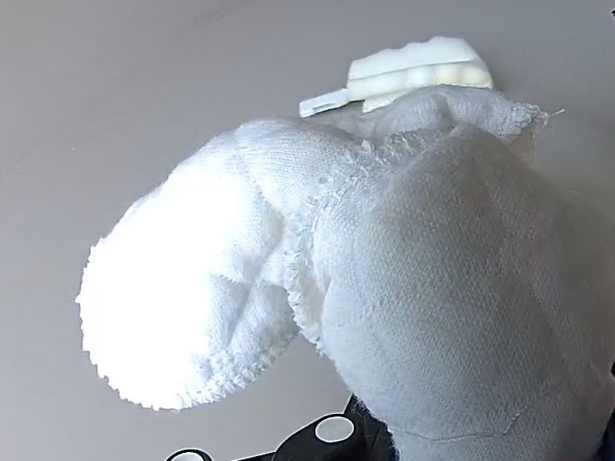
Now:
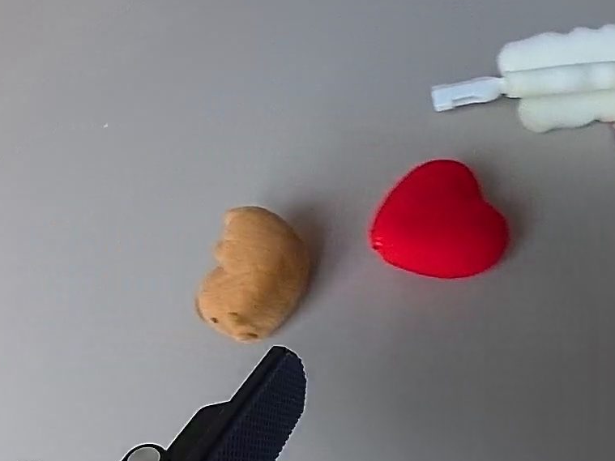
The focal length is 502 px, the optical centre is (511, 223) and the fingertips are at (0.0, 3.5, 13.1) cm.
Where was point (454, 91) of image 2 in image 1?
[315, 102]
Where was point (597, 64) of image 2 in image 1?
[415, 68]
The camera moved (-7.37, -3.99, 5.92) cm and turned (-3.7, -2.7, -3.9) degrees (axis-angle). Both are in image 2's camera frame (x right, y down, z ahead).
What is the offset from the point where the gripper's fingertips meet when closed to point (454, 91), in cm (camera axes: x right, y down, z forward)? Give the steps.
Same point in image 1: (315, 102)
Lens distortion: too large to triangulate
Depth by eye: about 22.1 cm
Right of the camera: about -2.6 cm
Down from the camera: about -6.0 cm
From the fingertips = (right, down, depth) - fingertips = (-2.6, -6.0, 22.1) - (0.0, 3.5, 13.1) = (-2.6, -9.5, 9.0) cm
Between the fingers? no
